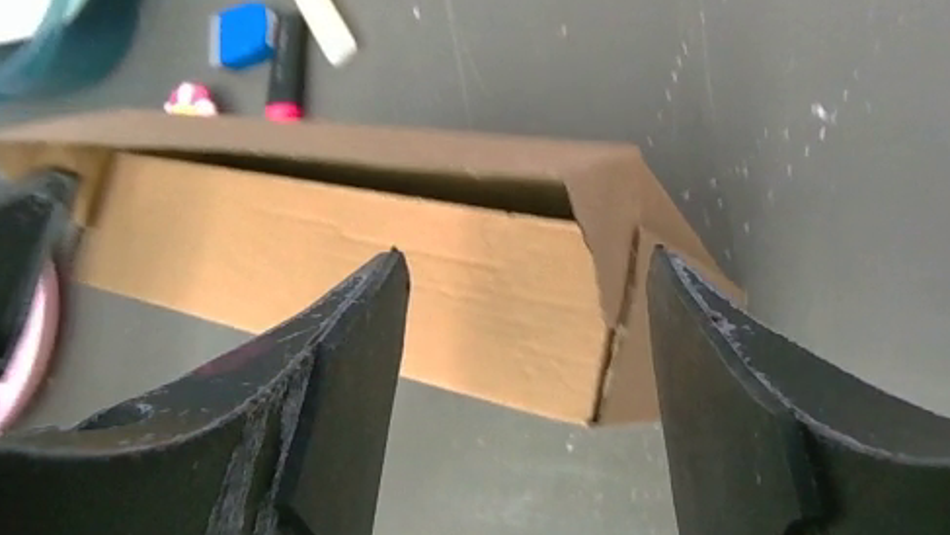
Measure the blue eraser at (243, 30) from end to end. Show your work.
Real span ≈ 4.7 cm
Edges: (243, 4), (243, 67)
Span in the image = 67 − 4 = 63 px
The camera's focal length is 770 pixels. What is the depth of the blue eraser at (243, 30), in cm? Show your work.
Distance = focal length × real span / span in the image = 770 × 4.7 / 63 = 57.4 cm
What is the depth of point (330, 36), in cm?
53.4
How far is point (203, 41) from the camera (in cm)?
60.6
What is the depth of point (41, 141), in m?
0.314
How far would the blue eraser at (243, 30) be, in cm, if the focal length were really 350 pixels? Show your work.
Distance = focal length × real span / span in the image = 350 × 4.7 / 63 = 26.1 cm
